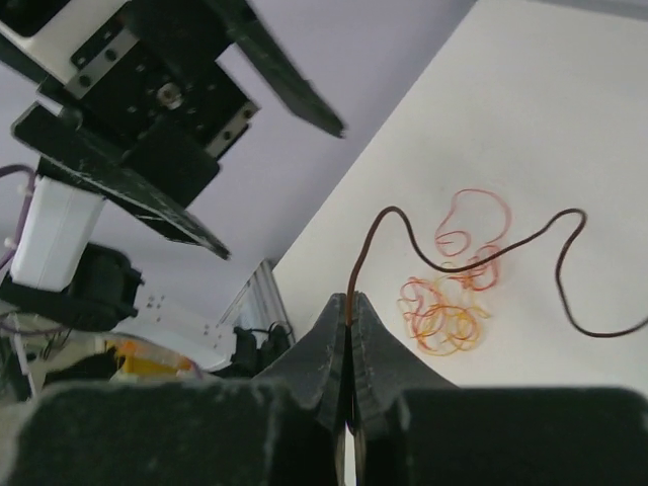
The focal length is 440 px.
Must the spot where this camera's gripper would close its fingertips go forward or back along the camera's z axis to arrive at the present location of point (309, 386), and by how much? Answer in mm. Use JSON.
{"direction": "back", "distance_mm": 77}

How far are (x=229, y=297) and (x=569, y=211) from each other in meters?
0.813

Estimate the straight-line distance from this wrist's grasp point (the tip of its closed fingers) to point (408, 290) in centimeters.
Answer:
52.0

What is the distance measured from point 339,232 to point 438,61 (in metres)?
0.375

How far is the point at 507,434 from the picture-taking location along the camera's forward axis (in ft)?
0.097

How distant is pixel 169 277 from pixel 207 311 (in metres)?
0.138

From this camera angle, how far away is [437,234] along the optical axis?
64.9cm

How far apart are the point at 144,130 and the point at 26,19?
0.074m

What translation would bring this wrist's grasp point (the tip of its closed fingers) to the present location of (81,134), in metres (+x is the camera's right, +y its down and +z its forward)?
(-0.139, -0.078, 0.095)

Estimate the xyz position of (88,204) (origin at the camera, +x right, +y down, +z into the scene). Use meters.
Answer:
(-0.218, -0.036, 0.420)

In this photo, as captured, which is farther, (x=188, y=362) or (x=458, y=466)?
(x=188, y=362)

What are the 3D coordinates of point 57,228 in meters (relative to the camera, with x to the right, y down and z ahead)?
(-0.256, -0.014, 0.437)

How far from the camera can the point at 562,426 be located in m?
0.030

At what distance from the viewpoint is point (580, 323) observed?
442mm

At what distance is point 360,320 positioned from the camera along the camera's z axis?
0.112 meters

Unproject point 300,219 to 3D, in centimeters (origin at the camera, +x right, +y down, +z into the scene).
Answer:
(-5.3, -5.5, 102.1)

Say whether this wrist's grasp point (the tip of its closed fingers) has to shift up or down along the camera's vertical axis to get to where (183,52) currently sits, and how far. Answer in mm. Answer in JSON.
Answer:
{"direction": "up", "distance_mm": 131}

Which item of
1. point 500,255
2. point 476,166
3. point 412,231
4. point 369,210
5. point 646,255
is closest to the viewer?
point 646,255

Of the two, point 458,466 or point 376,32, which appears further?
point 376,32

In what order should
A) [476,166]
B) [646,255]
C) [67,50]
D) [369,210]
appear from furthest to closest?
[369,210] > [476,166] > [646,255] > [67,50]

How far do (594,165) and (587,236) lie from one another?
0.300ft

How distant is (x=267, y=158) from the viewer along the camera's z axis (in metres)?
0.913

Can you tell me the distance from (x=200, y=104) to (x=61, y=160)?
87 mm

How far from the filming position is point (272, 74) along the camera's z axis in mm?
256

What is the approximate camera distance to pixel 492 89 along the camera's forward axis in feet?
2.220

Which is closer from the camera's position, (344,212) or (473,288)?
(473,288)

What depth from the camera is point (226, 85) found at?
0.288 metres
